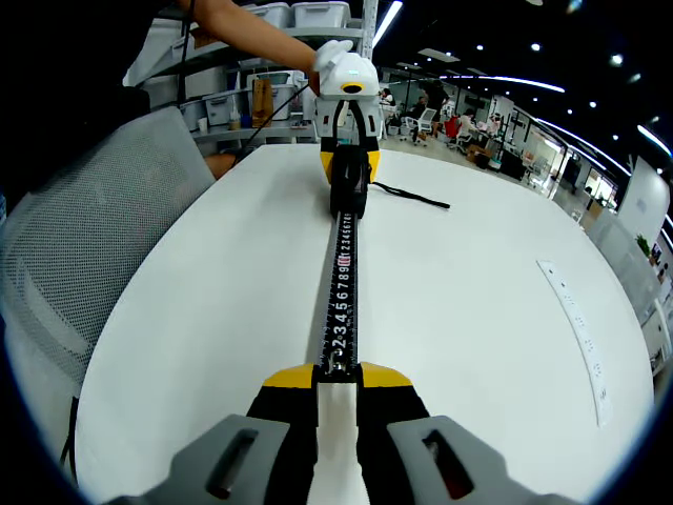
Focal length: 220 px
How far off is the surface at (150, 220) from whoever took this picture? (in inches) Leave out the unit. 9.5
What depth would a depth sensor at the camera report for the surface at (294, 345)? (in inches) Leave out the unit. 6.3
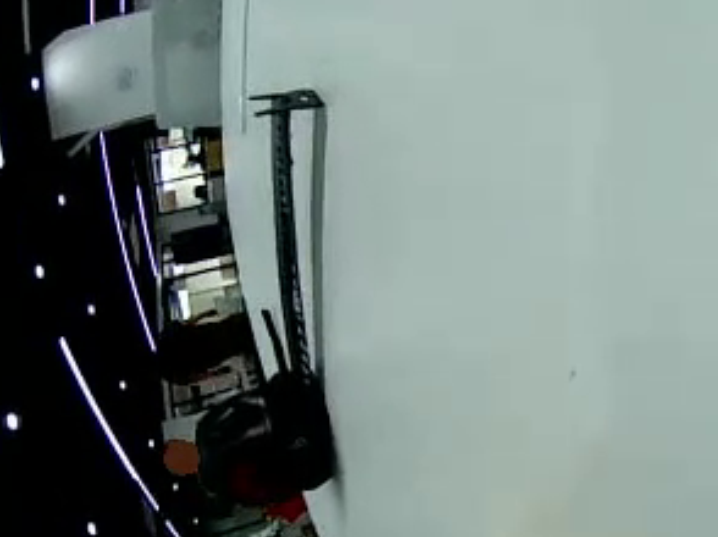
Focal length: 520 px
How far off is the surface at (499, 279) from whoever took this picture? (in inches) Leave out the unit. 3.3
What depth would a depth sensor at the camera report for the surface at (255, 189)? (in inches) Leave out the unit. 17.7
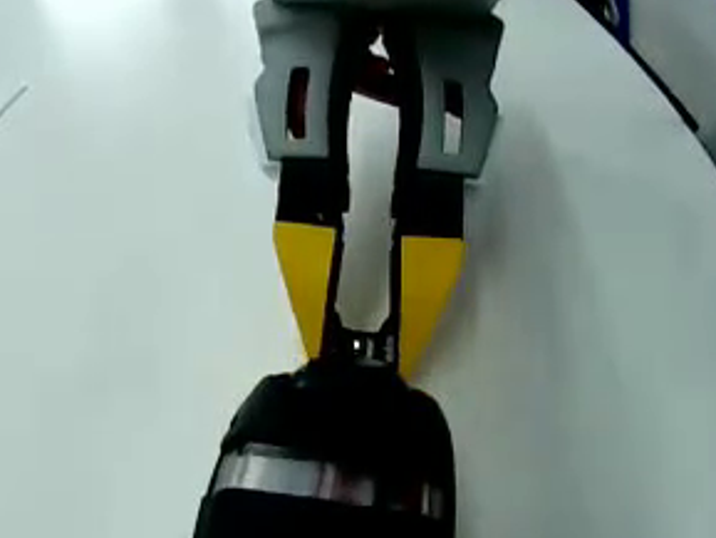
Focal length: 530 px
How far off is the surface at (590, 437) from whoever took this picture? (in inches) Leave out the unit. 6.7
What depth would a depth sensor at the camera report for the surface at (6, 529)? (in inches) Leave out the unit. 5.5
